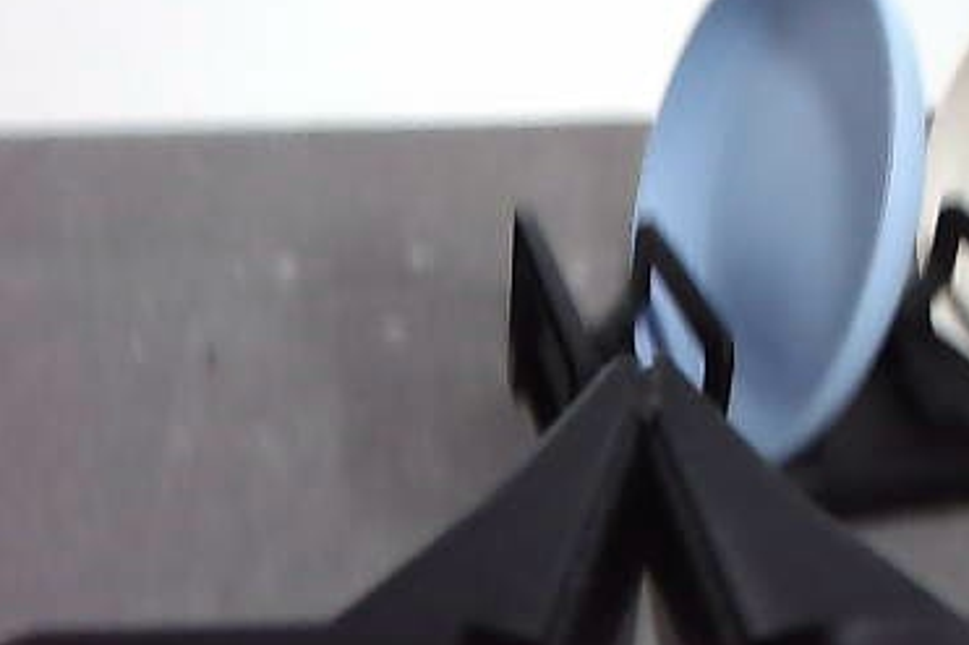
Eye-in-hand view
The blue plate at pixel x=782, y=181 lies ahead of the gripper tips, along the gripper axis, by 339 millimetres.
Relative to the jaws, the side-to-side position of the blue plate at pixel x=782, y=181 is 56 millimetres to the right.
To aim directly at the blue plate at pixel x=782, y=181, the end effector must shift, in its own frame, down.
